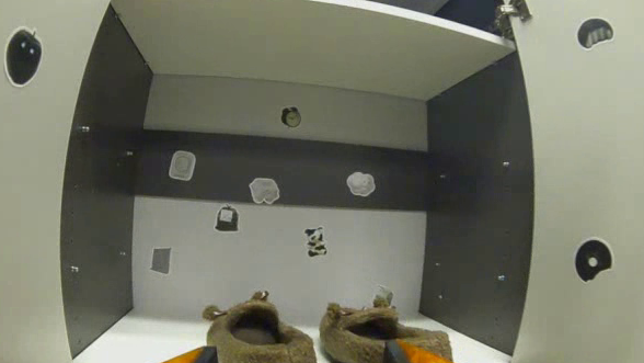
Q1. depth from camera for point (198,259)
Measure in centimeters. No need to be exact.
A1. Maybe 52 cm.

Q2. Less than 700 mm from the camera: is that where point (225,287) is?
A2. Yep.

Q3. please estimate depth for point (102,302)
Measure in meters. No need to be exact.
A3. Roughly 0.36 m from the viewpoint.

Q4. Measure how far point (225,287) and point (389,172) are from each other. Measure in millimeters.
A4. Around 354 mm.

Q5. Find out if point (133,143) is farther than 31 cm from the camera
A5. Yep.

